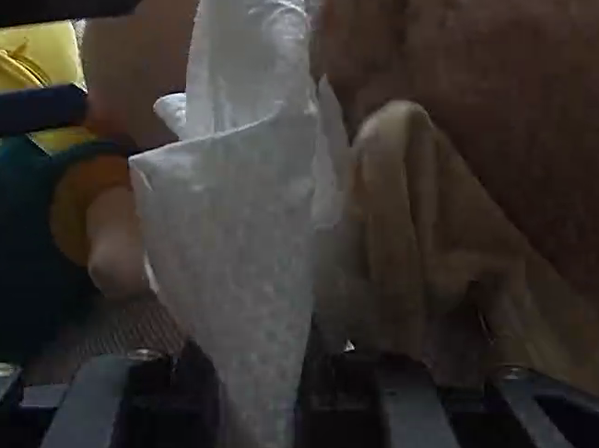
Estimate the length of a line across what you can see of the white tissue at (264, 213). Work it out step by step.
Physical size ≈ 3.3 cm
Edge pixels: (141, 225), (345, 206)
Size in the image = √((345 − 141)² + (225 − 206)²) = 205 px
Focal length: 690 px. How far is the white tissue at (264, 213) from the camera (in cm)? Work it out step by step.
Depth = focal length × physical size ÷ size in the image = 690 × 3.3 ÷ 205 = 11.1 cm
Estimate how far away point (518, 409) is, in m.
0.074
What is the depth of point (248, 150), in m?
0.104
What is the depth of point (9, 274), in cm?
29.9
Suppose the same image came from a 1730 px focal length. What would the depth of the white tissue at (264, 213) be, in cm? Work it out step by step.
Depth = focal length × physical size ÷ size in the image = 1730 × 3.3 ÷ 205 = 27.8 cm
